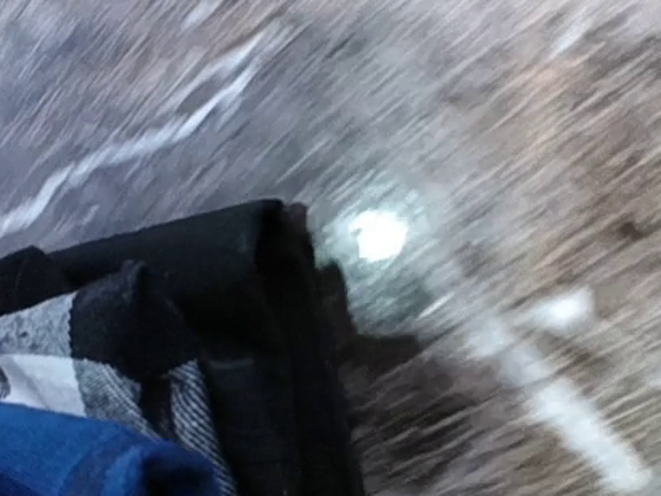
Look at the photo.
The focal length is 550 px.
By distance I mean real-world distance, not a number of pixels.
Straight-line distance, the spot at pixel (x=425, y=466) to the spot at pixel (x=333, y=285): 0.046 m.
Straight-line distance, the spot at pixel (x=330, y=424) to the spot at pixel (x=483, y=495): 0.038 m.
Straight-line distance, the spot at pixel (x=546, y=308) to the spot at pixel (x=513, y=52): 0.053 m.
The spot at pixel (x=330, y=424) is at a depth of 0.121 m.
